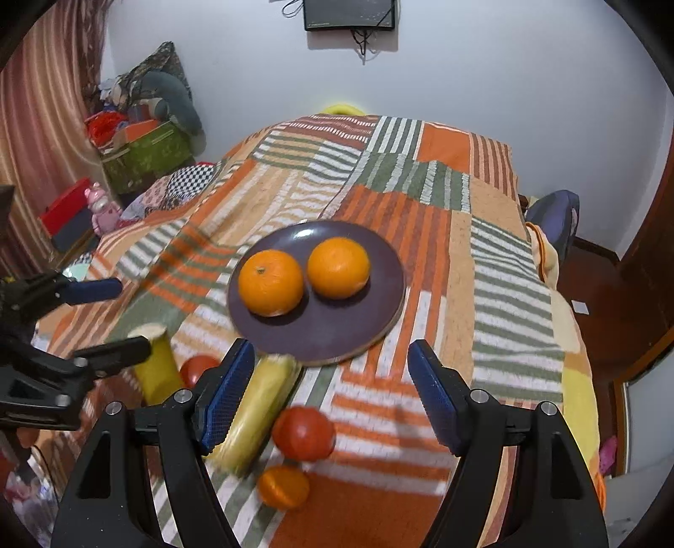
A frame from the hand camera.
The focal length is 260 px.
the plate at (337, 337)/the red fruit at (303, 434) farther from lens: plate
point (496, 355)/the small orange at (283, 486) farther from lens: point (496, 355)
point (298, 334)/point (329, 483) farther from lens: point (298, 334)
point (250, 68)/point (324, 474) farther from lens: point (250, 68)
